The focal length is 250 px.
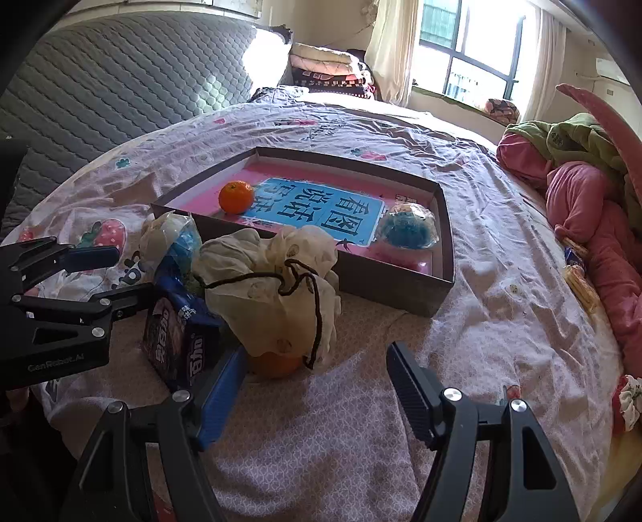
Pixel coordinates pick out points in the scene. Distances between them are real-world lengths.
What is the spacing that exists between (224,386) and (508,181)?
0.797 metres

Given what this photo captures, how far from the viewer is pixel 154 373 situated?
129 mm

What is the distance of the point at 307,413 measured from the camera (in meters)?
0.128

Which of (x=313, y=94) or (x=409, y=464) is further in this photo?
(x=313, y=94)

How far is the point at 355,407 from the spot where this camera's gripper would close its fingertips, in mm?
43

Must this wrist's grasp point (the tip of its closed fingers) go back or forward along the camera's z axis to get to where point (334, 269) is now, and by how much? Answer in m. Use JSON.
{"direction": "forward", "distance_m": 0.052}

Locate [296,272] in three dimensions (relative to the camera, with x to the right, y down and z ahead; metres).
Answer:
(-0.011, -0.004, 0.120)

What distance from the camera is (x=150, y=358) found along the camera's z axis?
0.415ft

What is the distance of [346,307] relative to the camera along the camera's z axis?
0.181 m

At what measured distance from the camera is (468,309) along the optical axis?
179 mm

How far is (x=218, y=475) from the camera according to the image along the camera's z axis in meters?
0.094

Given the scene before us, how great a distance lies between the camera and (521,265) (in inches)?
9.77

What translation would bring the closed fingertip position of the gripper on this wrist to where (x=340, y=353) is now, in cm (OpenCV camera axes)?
(1.3, 1.1, 2.7)

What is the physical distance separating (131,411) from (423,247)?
0.657 ft

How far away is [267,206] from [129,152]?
1.626 ft

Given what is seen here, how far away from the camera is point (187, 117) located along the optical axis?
0.725 meters

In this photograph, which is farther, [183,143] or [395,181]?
[183,143]

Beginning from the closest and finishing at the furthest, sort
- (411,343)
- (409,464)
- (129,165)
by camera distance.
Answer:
(409,464) < (411,343) < (129,165)

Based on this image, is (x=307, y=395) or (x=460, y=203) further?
(x=460, y=203)

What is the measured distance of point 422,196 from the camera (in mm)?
318

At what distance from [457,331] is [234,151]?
46.1 cm

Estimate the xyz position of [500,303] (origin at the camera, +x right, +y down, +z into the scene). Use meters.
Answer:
(0.185, 0.022, 0.200)

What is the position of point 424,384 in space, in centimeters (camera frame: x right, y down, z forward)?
(3.9, 3.8, 7.9)

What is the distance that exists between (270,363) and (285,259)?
0.059 metres

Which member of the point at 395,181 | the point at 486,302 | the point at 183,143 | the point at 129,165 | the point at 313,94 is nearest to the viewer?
the point at 486,302

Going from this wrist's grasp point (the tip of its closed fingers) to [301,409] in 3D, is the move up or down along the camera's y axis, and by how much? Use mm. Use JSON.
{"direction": "down", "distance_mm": 38}

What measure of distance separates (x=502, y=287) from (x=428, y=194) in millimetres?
172
